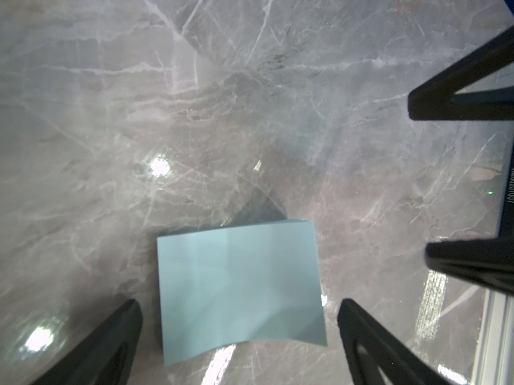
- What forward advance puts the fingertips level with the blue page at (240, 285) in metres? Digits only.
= 0.013
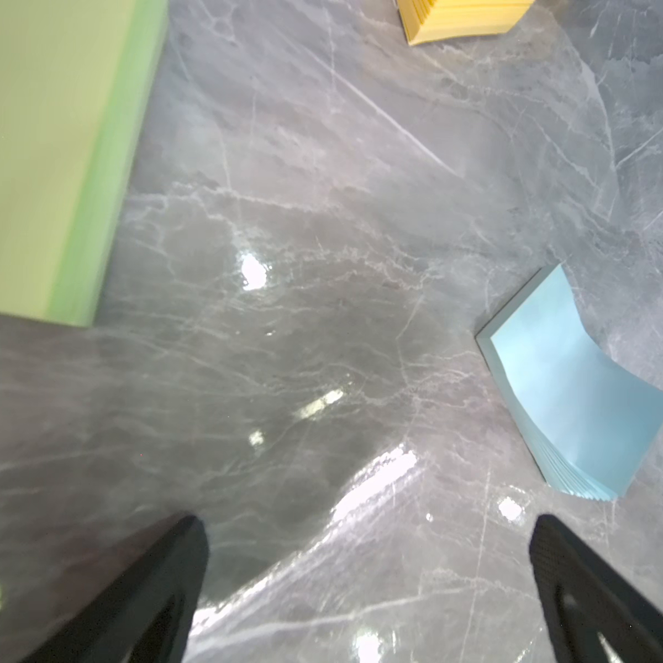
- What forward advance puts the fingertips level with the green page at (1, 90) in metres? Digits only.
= 0.015
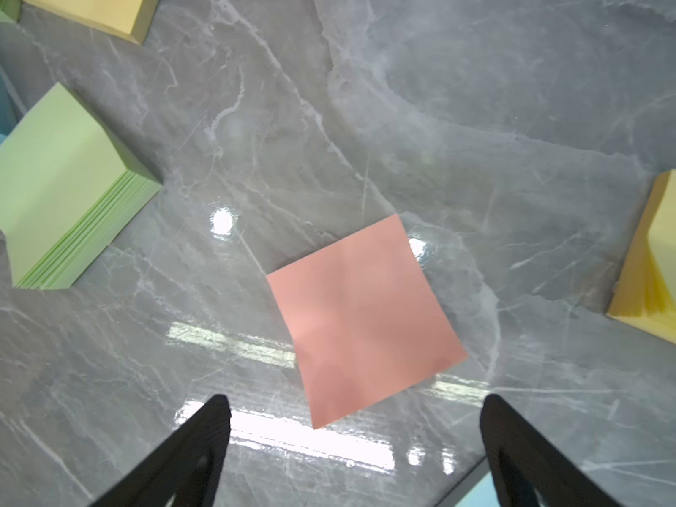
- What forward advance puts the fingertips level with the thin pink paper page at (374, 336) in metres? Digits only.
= 0.053
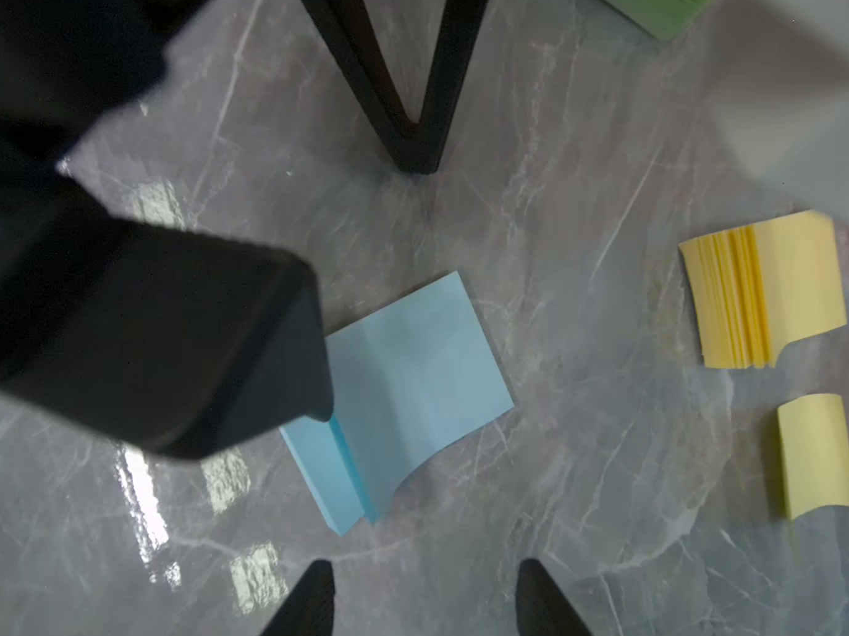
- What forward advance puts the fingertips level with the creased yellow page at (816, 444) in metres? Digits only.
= 0.095
